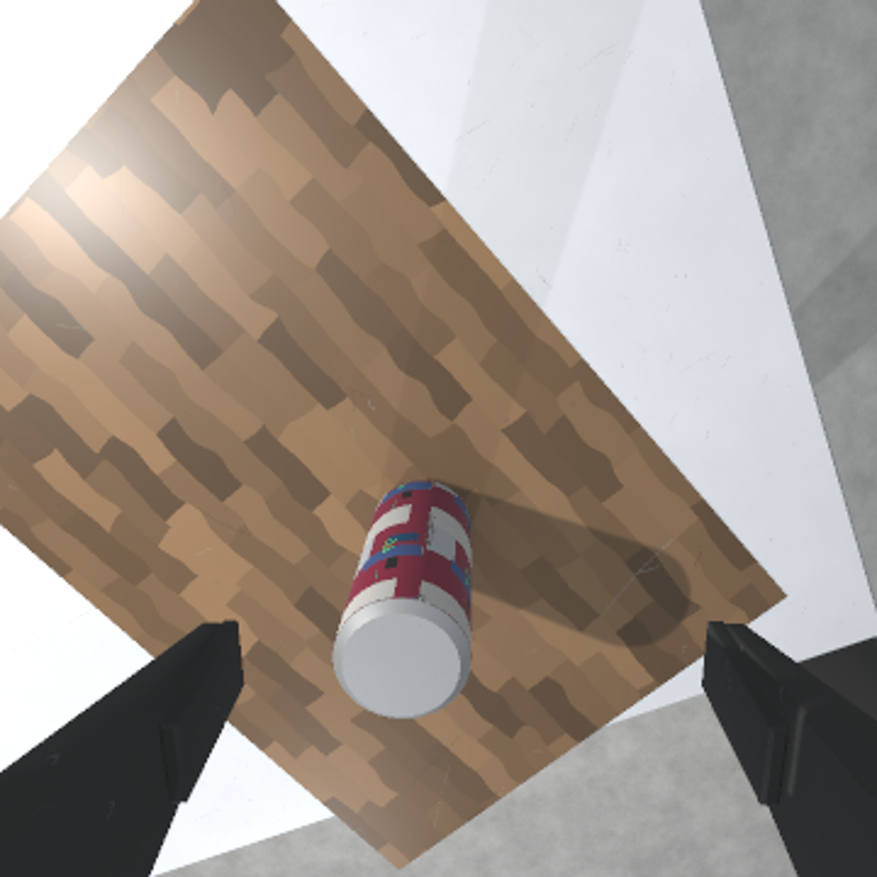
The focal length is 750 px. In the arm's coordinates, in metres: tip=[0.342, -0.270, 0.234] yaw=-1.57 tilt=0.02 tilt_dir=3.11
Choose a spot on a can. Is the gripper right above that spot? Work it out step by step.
Can: pixel (410, 605)
Where the gripper would land: (471, 336)
Gap right in the picture ≈ -0.022 m
Gap up in the picture ≈ -0.079 m
Picture right, in the arm's axes = (cos(yaw), sin(yaw)) = (cos(-1.57), sin(-1.57)) = (0.001, -1.000)
Picture up, in the arm's axes = (-sin(yaw), cos(yaw)) = (1.000, 0.001)
Move = gap right × picture right + gap up × picture up = -0.022 × (0.001, -1.000) + (-0.079) × (1.000, 0.001) = (-0.079, 0.022) m
Goal = tip + move = (0.342, -0.270) + (-0.079, 0.022) = (0.263, -0.248) m
Distance to move = √((-0.079)² + 0.022²) = 0.082 m
Lined up (within 0.02 m)? 0.082 ≥ 0.02, so no
